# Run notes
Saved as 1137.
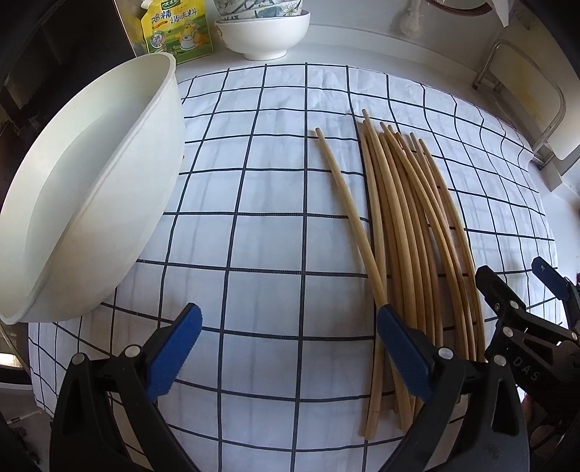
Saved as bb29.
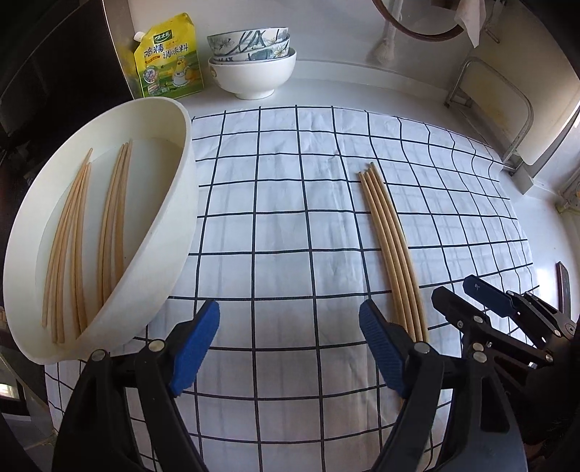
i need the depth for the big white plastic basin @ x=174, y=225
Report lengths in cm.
12.2cm
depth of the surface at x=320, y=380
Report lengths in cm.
13.9cm
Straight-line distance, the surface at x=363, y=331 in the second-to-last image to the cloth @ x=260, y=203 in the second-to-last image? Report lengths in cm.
10.7cm
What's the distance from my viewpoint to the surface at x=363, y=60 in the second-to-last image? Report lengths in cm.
24.9cm
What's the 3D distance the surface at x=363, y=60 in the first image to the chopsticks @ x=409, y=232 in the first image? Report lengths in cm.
30.5cm
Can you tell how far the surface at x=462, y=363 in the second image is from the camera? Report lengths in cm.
6.1cm
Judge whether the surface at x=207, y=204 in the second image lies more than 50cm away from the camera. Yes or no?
no
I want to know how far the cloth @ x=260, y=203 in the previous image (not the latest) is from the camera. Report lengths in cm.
15.1cm
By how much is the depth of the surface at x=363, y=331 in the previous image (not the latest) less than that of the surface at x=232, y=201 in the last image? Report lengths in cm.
8.4cm
